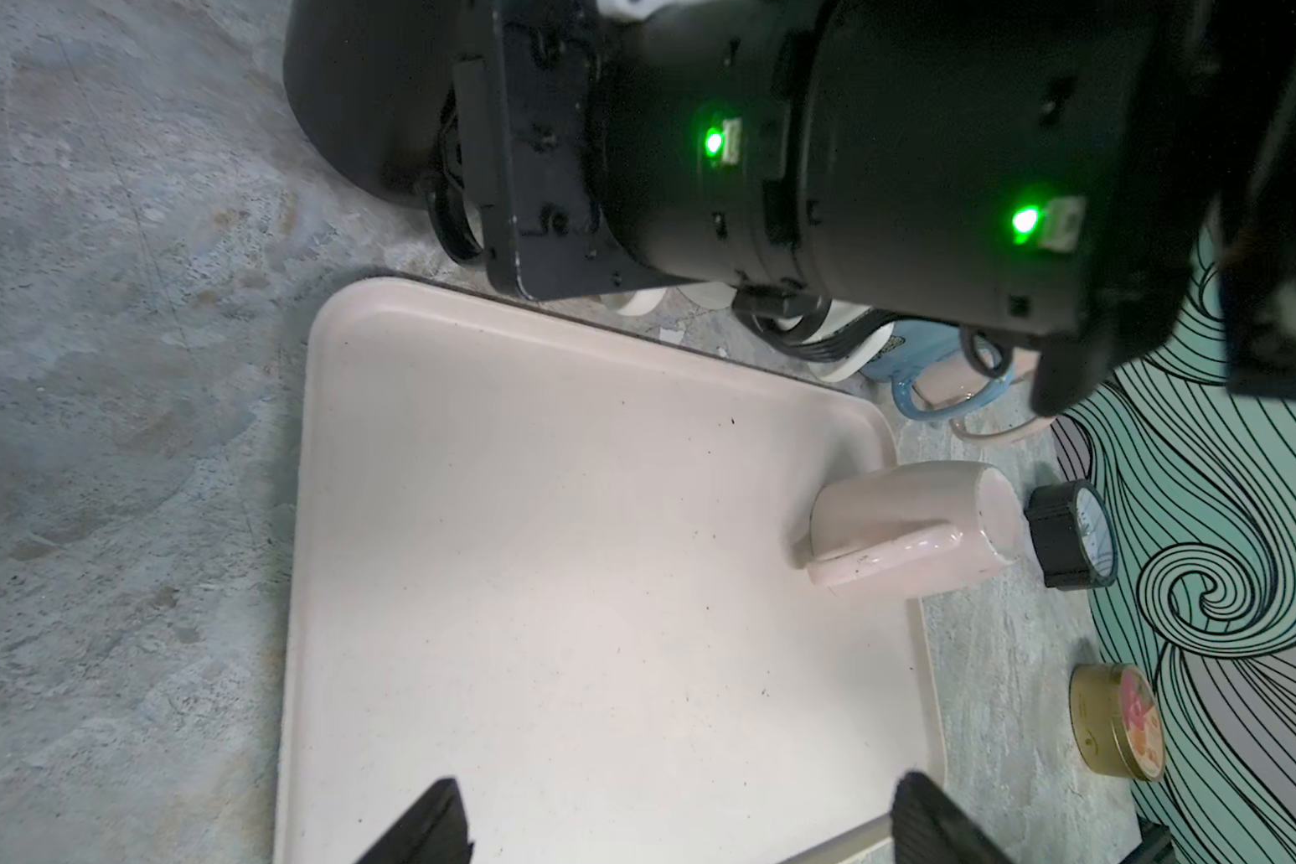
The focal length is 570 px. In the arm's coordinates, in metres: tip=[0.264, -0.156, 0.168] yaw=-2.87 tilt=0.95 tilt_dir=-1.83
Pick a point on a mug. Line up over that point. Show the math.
Mug: at (921, 527)
Spot straight below the gripper: (434, 733)
Error right in the image ~ 0.226 m
Error up in the image ~ 0.090 m
Image right, in the arm's axes = (cos(yaw), sin(yaw)) = (cos(-2.87), sin(-2.87)) = (-0.963, -0.268)
Image up, in the arm's axes = (-sin(yaw), cos(yaw)) = (0.268, -0.963)
Move = error right * image right + error up * image up = 0.226 * (-0.963, -0.268) + 0.090 * (0.268, -0.963) = (-0.194, -0.147) m
Target = tip + move = (0.264, -0.156) + (-0.194, -0.147) = (0.070, -0.303) m
Distance to move = sqrt((-0.194)**2 + (-0.147)**2) = 0.243 m
Lined up to begin with (within 0.02 m)? 0.243 >= 0.02, so no
